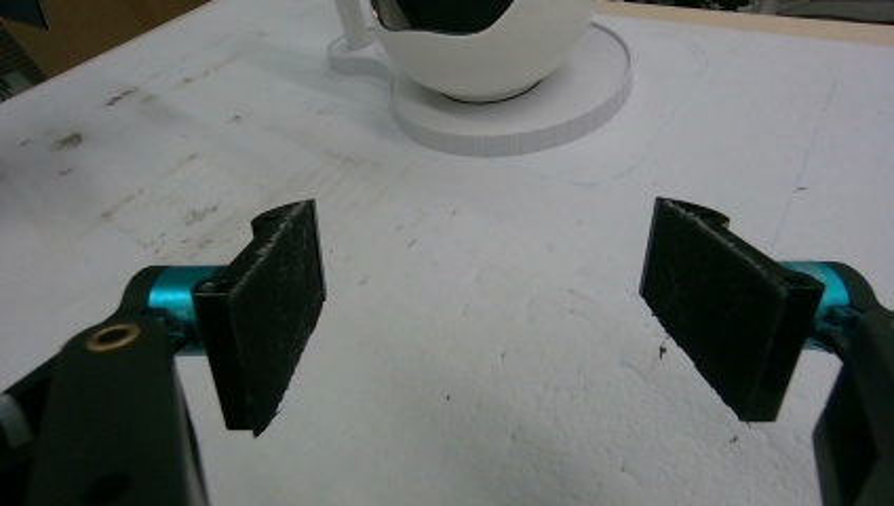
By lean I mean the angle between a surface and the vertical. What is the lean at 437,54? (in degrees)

15

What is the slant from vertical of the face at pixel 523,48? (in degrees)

17

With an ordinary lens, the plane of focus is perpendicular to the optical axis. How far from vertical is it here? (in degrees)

47

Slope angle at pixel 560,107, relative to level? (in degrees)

1

